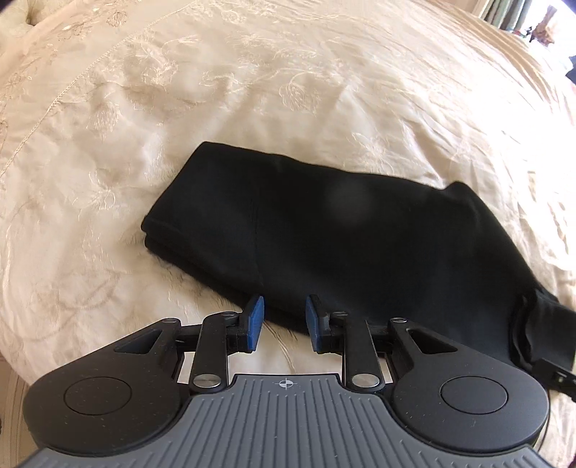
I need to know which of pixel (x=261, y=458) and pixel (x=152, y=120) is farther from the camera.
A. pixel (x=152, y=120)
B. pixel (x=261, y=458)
A.
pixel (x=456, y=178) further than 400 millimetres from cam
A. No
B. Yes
A.
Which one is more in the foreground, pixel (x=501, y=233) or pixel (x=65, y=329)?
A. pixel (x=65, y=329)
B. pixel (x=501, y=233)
A.
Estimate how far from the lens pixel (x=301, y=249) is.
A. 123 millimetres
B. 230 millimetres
B.
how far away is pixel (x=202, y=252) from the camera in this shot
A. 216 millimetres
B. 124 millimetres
A.
